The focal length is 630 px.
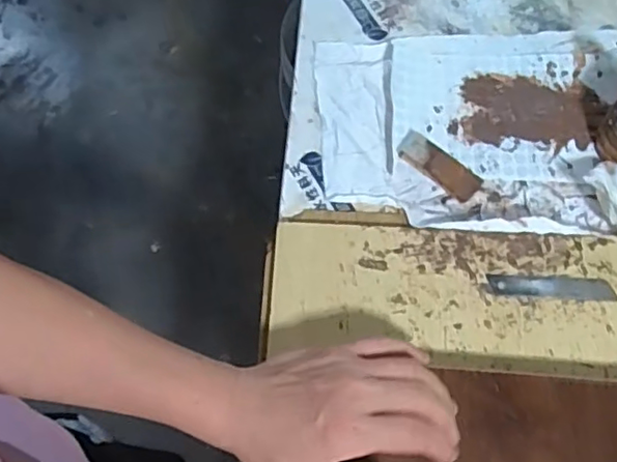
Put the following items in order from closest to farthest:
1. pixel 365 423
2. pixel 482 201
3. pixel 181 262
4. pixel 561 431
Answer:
pixel 365 423 < pixel 561 431 < pixel 482 201 < pixel 181 262

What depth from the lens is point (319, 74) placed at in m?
0.564

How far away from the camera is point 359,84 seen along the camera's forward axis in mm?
559

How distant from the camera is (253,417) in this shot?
382mm

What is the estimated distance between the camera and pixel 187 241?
56.02 inches

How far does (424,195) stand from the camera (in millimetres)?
522

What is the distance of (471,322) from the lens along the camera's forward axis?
0.473m

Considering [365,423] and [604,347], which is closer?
[365,423]

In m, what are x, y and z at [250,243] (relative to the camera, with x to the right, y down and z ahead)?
(-0.126, 0.028, 1.393)

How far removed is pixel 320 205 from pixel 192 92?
3.717ft

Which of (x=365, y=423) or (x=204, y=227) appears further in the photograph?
(x=204, y=227)

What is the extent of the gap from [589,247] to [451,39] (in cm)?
22.6

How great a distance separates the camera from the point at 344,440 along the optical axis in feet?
1.205

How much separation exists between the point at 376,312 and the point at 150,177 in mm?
1096

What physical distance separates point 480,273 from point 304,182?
0.536ft

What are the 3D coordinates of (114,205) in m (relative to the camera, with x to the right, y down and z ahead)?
(-0.445, -0.059, 1.492)

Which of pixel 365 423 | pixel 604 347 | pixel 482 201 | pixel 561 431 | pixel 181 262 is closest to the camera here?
pixel 365 423

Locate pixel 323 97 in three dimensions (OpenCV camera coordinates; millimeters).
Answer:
(13, -119, 557)

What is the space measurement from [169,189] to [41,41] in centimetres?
53.4

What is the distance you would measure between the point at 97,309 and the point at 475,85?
1.207 ft

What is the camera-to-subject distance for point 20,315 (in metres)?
0.367

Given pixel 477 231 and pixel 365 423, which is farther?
pixel 477 231

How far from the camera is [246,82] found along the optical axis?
1.500 meters
